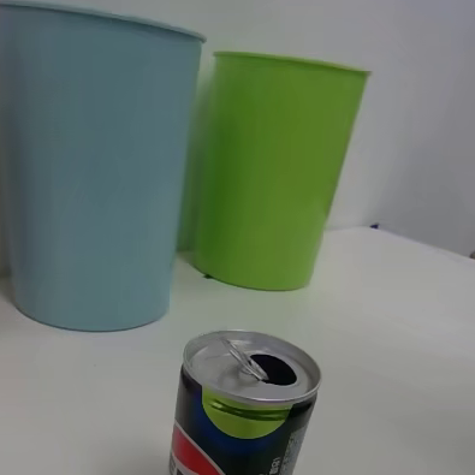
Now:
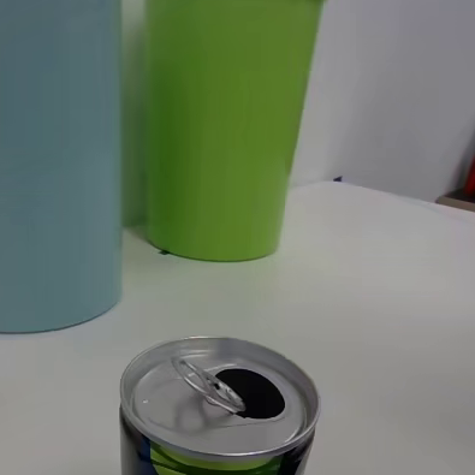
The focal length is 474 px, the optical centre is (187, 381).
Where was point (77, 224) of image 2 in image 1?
[141, 244]
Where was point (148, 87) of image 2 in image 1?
[209, 135]
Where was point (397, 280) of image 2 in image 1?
[416, 320]
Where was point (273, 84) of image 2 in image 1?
[318, 142]
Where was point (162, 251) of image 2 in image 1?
[206, 276]
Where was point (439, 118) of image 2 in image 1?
out of view
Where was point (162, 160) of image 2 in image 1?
[215, 197]
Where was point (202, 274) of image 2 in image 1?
[240, 298]
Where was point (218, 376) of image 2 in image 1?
[251, 357]
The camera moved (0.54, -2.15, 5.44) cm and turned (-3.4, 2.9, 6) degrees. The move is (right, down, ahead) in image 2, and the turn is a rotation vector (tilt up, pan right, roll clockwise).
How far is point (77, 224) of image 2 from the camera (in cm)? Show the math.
Same point in image 1: (141, 244)
Lens distortion: small
Without the rotation = (141, 244) rotated by (3.4, -2.9, -6) degrees = (100, 219)
Parallax in x = 100 - 77 = 23 px
Pixels from centre = 100 - 187 = -87 px
Depth = (focal length × move right - pixels from centre × move ahead) / parallax = (474 × 0.54 - (-87) × 5.44) / 23 = (255.96 - (-473.28)) / 23 = 729.24 / 23 = 31.7 cm
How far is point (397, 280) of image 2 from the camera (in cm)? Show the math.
Same point in image 1: (416, 320)
Lens distortion: small
Without the rotation = (416, 320) rotated by (3.4, -2.9, -6) degrees = (380, 271)
Parallax in x = 380 - 397 = -17 px
Pixels from centre = 380 - 187 = 193 px
Depth = (focal length × move right - pixels from centre × move ahead) / parallax = (474 × 0.54 - 193 × 5.44) / (-17) = (255.96 - 1049.92) / (-17) = -793.96 / (-17) = 46.7 cm
